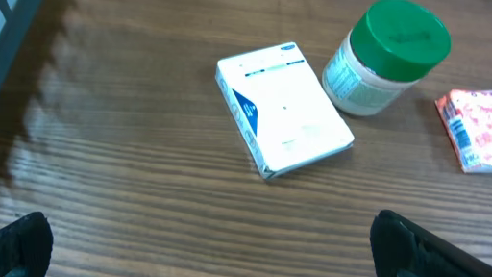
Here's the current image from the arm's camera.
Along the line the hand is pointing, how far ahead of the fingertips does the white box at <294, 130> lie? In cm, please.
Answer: 15.2
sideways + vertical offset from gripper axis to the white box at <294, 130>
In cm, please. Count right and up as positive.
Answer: [6.6, -4.8]
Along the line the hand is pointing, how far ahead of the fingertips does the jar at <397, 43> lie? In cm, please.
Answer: 15.7
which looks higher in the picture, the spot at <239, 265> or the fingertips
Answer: The fingertips
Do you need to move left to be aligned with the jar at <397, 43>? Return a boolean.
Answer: False
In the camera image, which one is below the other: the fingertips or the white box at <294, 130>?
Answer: The fingertips
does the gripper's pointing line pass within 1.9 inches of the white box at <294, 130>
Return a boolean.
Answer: False
